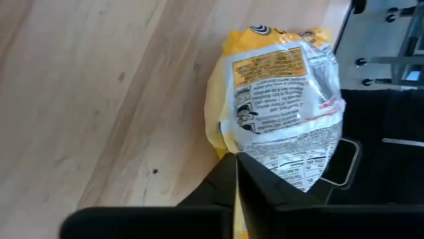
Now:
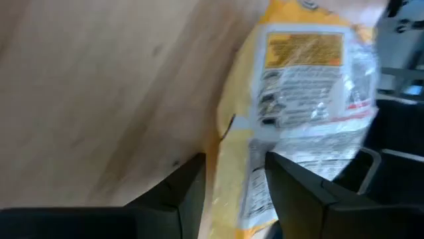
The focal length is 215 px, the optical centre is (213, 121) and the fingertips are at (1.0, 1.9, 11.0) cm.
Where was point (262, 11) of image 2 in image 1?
[218, 33]
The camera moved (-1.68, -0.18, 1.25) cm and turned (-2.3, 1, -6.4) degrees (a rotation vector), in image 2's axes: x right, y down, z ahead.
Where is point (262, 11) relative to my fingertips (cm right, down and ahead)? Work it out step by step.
Same point in image 1: (218, 33)
Lens distortion: small
Corrected for the turn = (218, 33) rotated by (2.3, -1, 6.4) degrees = (225, 24)
Disparity in x = 225 - 262 = -37 px
Pixels from centre = 225 - 213 = 12 px
Depth = (focal length * move right - pixels from centre * move ahead) / disparity = (215 * (-1.68) - 12 * 1.25) / (-37) = (-361.2 - 15) / (-37) = -376.2 / (-37) = 10.2 cm
Right of the camera = (x - centre x) * depth / focal length = (262 - 213) * 10.2 / 215 = 2.3 cm
Down from the camera = (y - centre y) * depth / focal length = (11 - 121) * 10.2 / 215 = -5.2 cm
Offset = (right, down, depth) - fingertips = (2.3, -5.2, 10.2) - (1.0, 1.9, 11.0) = (1.3, -7.1, -0.8) cm
Is that point where the fingertips would close? no
